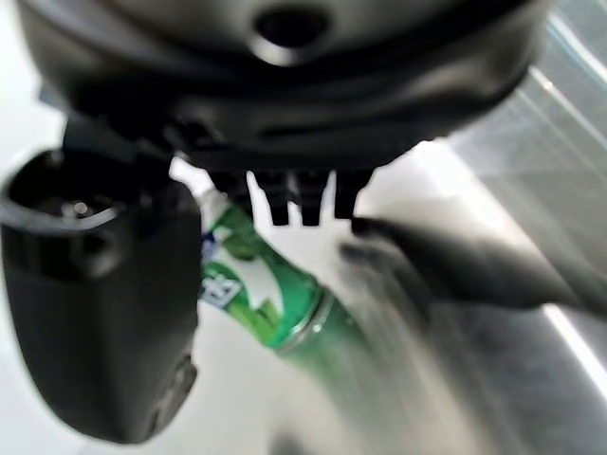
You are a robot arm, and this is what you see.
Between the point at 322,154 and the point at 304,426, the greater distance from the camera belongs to the point at 304,426.
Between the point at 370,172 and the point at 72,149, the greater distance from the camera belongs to the point at 370,172.
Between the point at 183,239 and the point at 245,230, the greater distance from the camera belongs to the point at 245,230.
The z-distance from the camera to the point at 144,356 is 7 cm.
